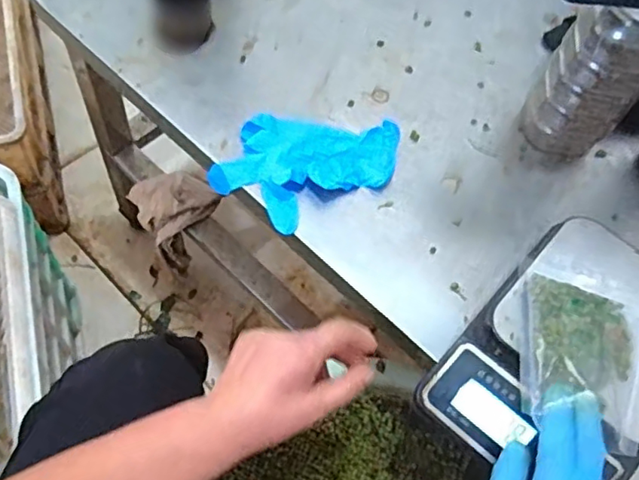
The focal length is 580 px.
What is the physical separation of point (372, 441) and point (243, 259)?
0.297m

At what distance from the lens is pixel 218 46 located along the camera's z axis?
0.617 meters

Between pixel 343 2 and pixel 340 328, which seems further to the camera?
pixel 343 2

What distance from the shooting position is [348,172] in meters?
0.547

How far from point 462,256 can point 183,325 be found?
55.5 centimetres

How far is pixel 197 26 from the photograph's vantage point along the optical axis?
600mm

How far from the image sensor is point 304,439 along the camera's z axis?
57.5cm

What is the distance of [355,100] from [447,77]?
0.350ft

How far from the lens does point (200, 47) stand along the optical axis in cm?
60.9

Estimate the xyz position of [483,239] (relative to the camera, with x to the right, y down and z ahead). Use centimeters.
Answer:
(14.7, 0.2, 54.7)

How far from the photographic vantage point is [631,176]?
607mm

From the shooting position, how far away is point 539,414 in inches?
15.01

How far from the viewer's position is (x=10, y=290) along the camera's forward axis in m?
0.607

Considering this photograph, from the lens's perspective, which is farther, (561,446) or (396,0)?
(396,0)

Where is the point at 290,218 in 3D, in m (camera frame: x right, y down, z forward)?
(-0.027, -0.017, 0.527)

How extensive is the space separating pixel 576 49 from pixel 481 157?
114mm

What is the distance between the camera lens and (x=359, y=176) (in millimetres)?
556

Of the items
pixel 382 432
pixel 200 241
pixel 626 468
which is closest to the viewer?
pixel 626 468

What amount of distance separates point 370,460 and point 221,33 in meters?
0.463

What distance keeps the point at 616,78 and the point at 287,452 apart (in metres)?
0.444

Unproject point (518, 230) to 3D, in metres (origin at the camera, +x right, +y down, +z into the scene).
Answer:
(0.181, -0.006, 0.559)

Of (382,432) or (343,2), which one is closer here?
(382,432)

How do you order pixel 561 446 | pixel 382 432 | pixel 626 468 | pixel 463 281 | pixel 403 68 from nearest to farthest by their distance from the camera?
pixel 561 446 → pixel 626 468 → pixel 463 281 → pixel 382 432 → pixel 403 68
